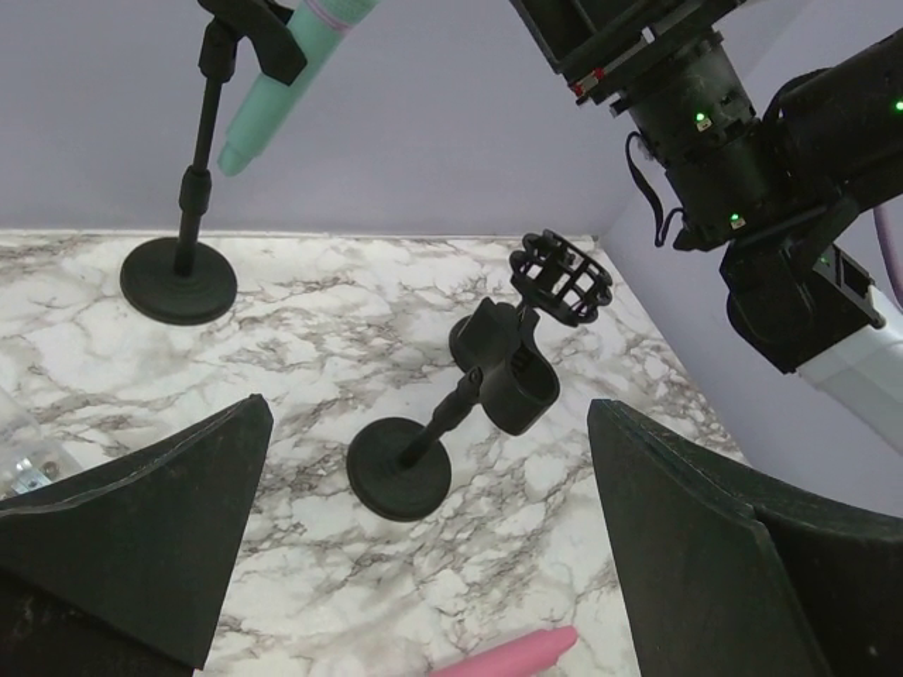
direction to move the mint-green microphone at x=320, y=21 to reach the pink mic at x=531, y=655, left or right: right
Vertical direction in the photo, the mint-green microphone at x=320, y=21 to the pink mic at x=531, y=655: down.
